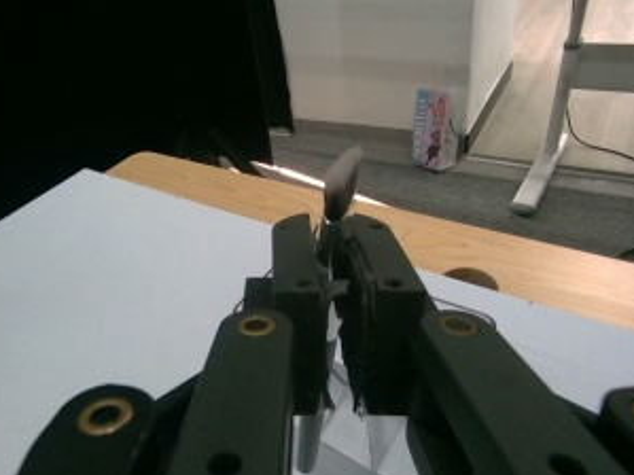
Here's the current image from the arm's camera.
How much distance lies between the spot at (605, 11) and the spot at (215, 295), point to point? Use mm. about 3284 millimetres
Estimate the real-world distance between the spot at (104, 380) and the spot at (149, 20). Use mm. about 1254 millimetres
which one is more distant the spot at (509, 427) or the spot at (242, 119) the spot at (242, 119)
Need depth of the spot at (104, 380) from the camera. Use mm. about 356 millimetres
